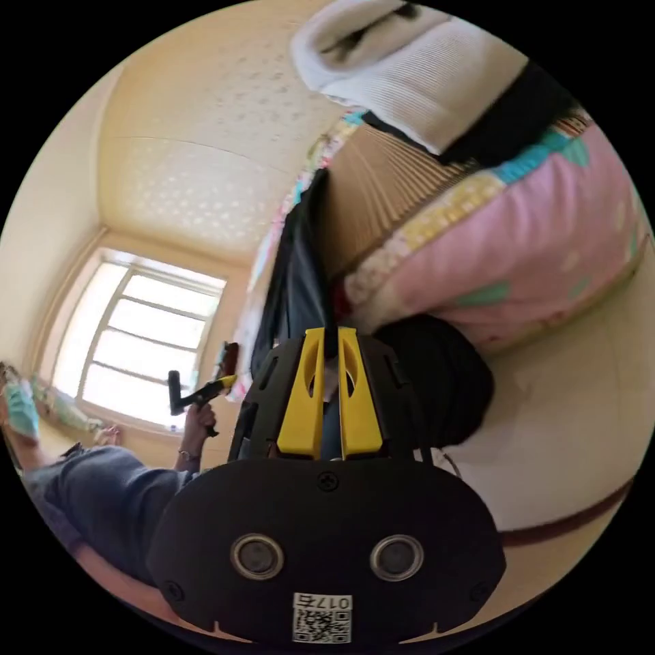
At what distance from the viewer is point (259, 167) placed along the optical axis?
1199 mm

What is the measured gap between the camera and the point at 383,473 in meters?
0.045

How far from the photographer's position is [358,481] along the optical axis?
1.72 inches

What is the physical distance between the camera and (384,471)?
0.149ft

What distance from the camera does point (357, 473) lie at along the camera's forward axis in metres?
0.045

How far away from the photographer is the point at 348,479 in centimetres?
4.4

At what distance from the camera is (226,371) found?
106.9 centimetres
